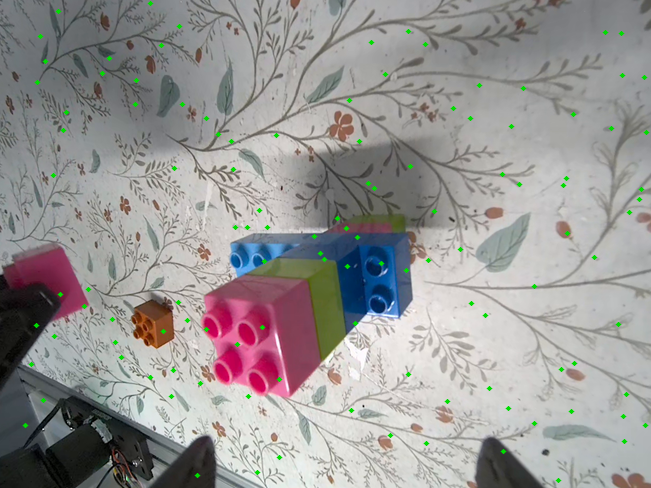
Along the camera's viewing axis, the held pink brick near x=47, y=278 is seven inches out.
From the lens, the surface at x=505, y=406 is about eight inches away.
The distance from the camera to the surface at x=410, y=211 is eight inches.
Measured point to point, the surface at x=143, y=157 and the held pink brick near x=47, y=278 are six inches apart.
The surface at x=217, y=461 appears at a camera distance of fifteen inches.
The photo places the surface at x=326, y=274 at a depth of five inches.
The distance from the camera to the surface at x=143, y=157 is twelve inches.
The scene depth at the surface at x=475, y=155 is seven inches.
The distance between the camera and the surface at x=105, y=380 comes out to nineteen inches.
